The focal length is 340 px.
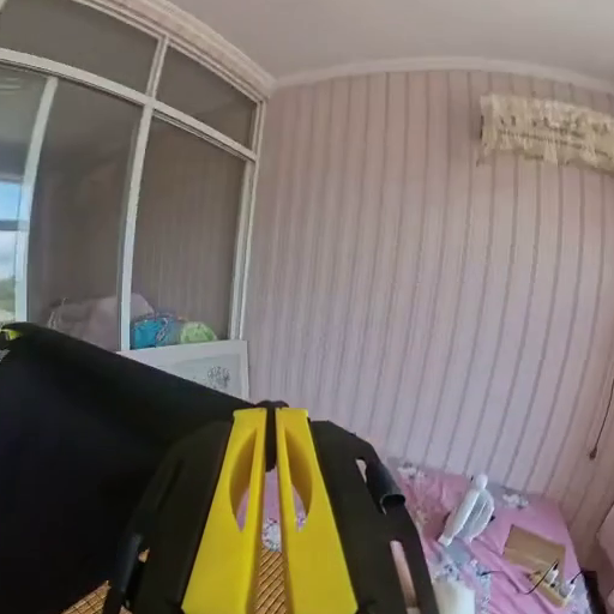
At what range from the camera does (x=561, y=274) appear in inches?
66.63

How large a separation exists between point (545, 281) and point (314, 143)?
174.0 centimetres

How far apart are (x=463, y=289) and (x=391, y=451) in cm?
112.1

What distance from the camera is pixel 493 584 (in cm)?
93.0

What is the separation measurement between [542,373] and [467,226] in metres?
0.96

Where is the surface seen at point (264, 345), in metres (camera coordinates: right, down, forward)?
(-0.310, 0.278, 2.444)

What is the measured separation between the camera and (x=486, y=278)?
6.179 ft

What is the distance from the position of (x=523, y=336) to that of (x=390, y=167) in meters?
1.30

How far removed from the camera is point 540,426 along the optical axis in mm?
1713

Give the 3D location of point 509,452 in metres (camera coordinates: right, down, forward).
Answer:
(1.301, 0.813, 1.779)

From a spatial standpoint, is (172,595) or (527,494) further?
(527,494)

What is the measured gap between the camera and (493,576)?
0.98 meters

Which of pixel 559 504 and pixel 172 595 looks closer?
pixel 172 595

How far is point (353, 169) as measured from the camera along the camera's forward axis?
2.26 meters

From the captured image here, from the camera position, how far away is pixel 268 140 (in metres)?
2.56

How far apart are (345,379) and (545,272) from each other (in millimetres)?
1417

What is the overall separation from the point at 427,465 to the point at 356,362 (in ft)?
2.73

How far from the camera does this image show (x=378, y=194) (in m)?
2.18

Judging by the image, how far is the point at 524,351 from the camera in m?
1.77

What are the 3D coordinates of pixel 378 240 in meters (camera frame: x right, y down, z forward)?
(0.451, -0.434, 2.170)
